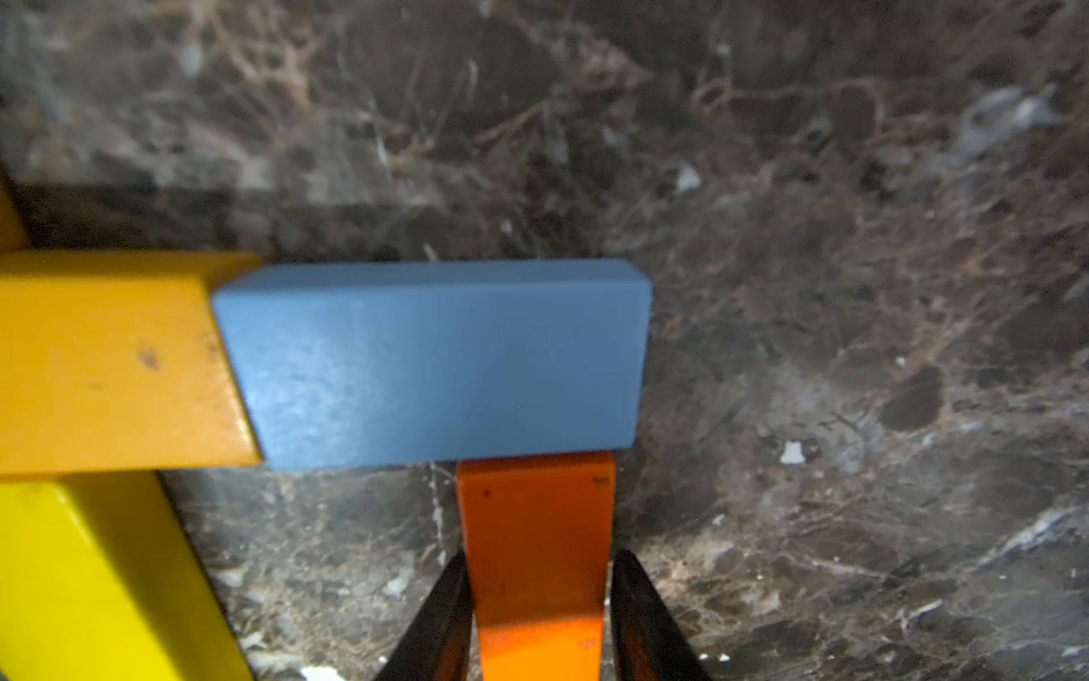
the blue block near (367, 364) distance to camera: 5.6cm.
